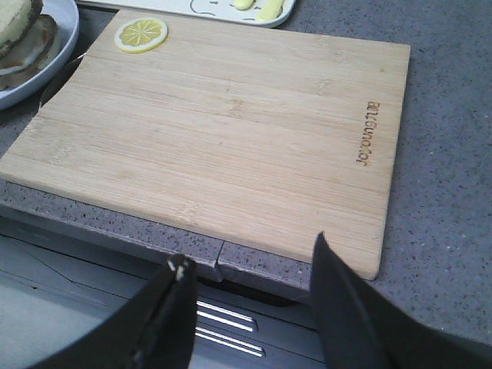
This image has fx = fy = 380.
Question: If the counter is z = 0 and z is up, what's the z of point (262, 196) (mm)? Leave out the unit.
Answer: 15

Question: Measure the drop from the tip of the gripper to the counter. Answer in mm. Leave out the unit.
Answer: 155

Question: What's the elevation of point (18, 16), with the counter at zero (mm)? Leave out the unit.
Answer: 59

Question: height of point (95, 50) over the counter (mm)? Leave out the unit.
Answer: 15

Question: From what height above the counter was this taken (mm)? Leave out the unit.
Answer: 269

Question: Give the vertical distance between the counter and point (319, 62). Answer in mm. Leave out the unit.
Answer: 17

